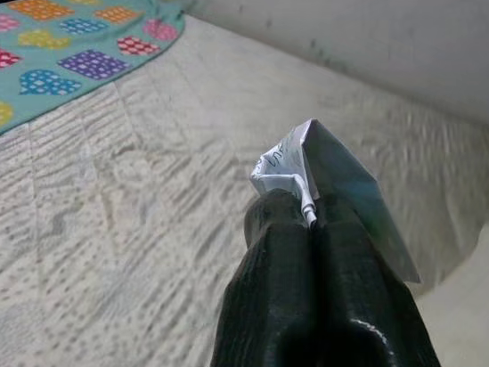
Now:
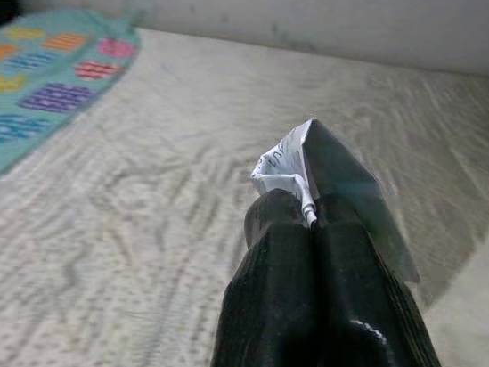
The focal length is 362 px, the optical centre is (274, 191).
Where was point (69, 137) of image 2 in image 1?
[94, 102]
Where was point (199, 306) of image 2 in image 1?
[160, 279]
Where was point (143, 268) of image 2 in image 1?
[121, 234]
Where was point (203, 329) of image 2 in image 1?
[155, 299]
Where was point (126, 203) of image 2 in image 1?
[124, 173]
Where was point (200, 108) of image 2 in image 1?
[220, 102]
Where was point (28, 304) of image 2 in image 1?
[14, 239]
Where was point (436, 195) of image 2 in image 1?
[415, 235]
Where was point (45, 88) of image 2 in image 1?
[86, 53]
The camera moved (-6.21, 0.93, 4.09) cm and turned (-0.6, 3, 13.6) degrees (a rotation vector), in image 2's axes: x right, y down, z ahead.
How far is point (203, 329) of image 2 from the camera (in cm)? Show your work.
In image 1: (155, 299)
Lens distortion: small
Corrected for the turn = (155, 299) rotated by (0.6, -3, -13.6) degrees = (163, 324)
Shift in x = 163 - 203 = -40 px
Pixels from centre = 163 - 274 = -111 px
Depth = (focal length * move right - pixels from centre * move ahead) / shift = (362 * (-6.21) - (-111) * 4.09) / (-40) = (-2248.02 - (-453.99)) / (-40) = -1794.03 / (-40) = 44.9 cm
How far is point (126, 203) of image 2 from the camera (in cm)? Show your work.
In image 1: (124, 173)
Lens distortion: small
Corrected for the turn = (124, 173) rotated by (0.6, -3, -13.6) degrees = (101, 208)
Shift in x = 101 - 126 = -25 px
Pixels from centre = 101 - 274 = -173 px
Depth = (focal length * move right - pixels from centre * move ahead) / shift = (362 * (-6.21) - (-173) * 4.09) / (-25) = (-2248.02 - (-707.57)) / (-25) = -1540.45 / (-25) = 61.6 cm
